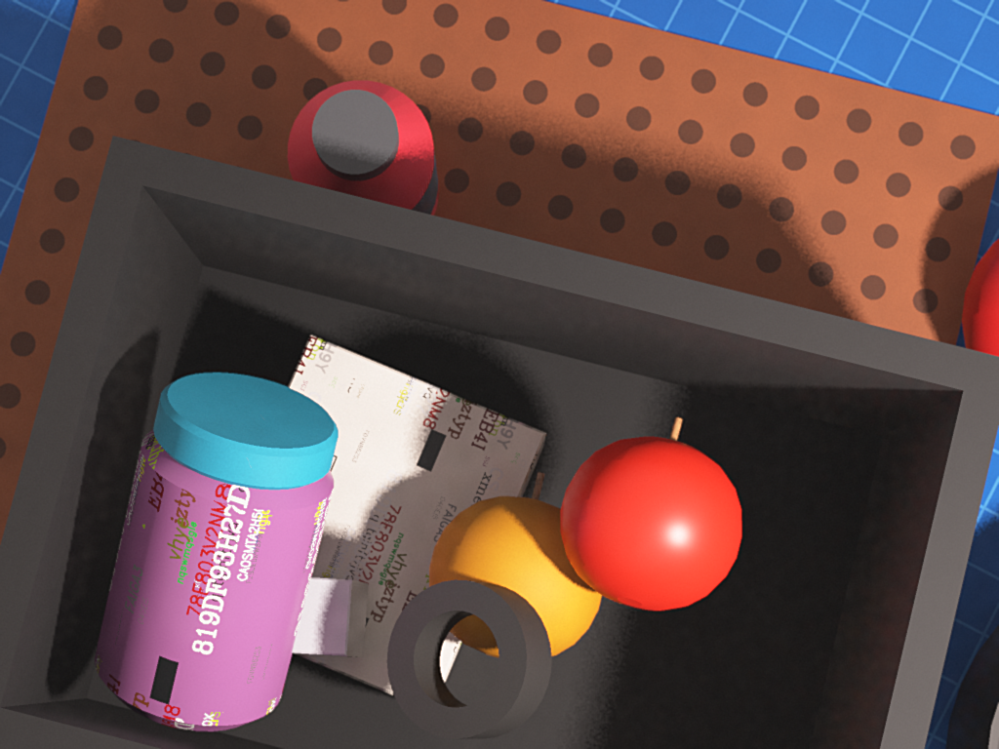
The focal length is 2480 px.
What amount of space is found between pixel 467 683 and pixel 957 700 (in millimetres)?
188

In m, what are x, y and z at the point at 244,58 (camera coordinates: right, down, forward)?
(-0.101, -0.125, 0.982)

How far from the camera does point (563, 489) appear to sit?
96.0cm

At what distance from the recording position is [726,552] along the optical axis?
0.818 m

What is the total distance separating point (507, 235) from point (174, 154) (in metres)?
0.111

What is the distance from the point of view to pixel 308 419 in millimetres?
818

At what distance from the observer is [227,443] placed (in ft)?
2.584

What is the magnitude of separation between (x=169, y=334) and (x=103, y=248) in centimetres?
13.1

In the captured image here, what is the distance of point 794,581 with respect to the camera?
95.6 cm

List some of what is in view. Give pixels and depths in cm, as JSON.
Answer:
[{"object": "cube", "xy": [333, 618], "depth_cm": 86.5}, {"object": "jar", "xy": [217, 551], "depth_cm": 79.7}]

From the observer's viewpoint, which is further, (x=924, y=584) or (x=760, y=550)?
(x=760, y=550)

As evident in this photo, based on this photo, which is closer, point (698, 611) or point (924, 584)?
point (924, 584)

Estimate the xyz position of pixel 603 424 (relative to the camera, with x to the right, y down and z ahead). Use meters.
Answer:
(0.040, 0.020, 0.963)

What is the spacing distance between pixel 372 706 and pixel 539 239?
0.193 metres

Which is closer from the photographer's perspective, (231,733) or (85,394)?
(85,394)

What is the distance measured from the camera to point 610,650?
0.953m

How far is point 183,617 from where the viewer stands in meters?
0.807

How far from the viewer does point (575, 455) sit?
0.961 m
